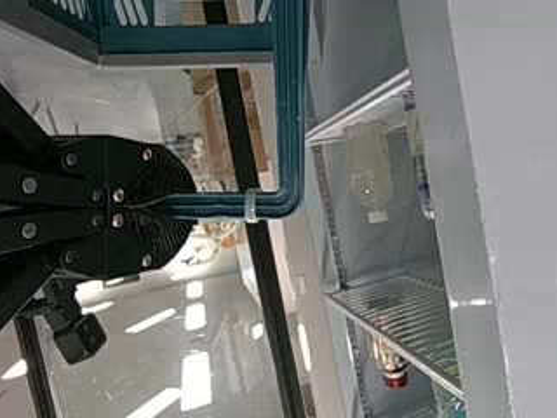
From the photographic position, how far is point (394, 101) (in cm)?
44.1

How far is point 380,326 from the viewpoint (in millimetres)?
488

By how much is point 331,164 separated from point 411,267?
23.8 cm

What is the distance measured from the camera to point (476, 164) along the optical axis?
7.50 inches

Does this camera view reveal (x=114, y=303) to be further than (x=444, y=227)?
Yes

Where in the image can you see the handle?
(291,112)

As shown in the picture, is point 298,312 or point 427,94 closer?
point 427,94

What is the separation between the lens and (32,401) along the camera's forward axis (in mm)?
765

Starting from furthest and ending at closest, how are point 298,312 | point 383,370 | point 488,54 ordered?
point 298,312
point 383,370
point 488,54

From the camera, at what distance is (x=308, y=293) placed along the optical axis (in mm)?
718

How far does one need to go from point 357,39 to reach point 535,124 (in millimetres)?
544

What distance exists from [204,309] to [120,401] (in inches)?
9.40

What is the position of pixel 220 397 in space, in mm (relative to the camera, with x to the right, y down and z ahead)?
(-115, 381, 771)

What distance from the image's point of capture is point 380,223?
0.662m

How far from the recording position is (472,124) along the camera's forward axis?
190 millimetres

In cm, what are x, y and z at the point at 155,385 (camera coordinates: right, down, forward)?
(-23.9, 34.9, 76.6)

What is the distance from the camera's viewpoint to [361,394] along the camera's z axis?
692 millimetres
